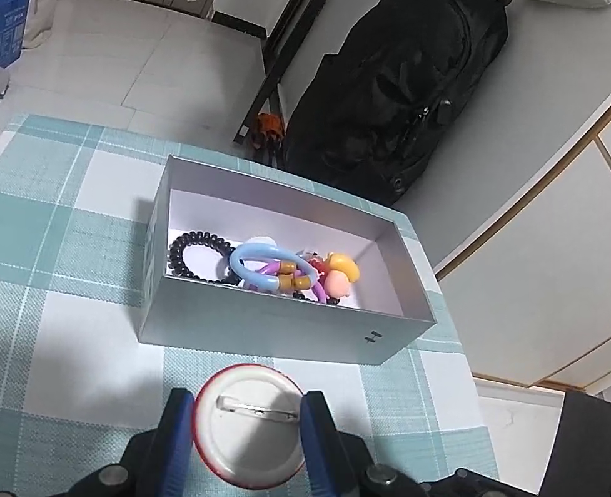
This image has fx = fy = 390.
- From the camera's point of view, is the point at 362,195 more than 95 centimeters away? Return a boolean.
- False
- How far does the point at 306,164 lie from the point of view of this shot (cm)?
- Around 61.1 centimeters.
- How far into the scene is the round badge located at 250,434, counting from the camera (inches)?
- Close to 4.3 inches.
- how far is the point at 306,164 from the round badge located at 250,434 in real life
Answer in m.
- I'd say 0.537 meters.
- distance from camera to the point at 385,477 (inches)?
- About 2.8 inches.
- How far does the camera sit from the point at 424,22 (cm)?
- 44.1 centimeters, roughly.
